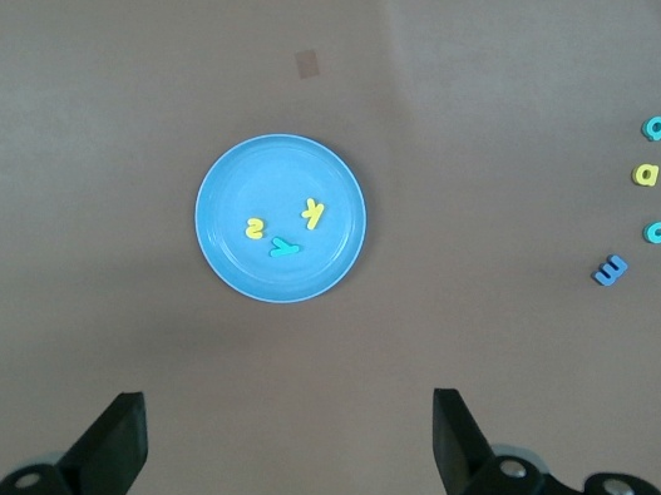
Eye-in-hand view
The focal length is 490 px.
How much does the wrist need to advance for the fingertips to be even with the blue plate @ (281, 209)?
16.5 in
